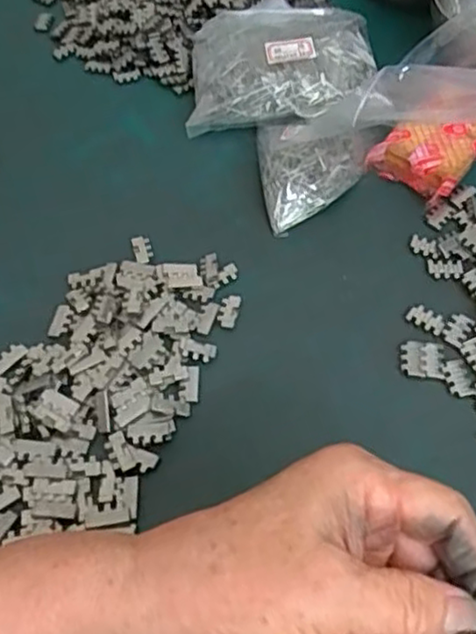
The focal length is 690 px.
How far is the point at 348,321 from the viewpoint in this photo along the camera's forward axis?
38.5cm

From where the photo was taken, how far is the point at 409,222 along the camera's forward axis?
41.8cm

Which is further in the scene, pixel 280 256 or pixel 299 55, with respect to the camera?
pixel 299 55

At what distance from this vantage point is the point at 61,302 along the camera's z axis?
0.40 m

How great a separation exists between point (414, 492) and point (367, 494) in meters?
0.02

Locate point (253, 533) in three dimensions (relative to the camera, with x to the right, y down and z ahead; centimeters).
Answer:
(0.6, 7.0, 23.9)

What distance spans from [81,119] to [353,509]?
14.45 inches

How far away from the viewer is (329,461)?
254 mm

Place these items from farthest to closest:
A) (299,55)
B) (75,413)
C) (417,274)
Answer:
(299,55) > (417,274) > (75,413)

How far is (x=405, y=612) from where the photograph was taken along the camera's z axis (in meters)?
0.23

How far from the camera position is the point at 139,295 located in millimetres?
390

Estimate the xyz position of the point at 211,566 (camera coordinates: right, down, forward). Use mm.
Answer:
(-8, 78, 232)

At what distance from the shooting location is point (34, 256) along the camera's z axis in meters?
0.42

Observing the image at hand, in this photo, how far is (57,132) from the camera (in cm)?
49.7

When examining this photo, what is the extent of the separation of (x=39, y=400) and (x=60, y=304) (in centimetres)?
6.1

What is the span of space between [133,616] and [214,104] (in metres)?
0.33

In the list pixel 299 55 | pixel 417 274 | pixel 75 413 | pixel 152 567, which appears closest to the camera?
pixel 152 567

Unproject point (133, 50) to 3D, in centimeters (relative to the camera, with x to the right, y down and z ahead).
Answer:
(-8.0, -20.3, 51.1)

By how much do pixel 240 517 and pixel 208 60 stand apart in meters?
0.34

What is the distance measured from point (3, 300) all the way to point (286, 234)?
169mm

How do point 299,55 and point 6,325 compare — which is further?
point 299,55

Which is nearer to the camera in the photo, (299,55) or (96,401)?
(96,401)

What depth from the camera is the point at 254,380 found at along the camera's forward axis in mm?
368
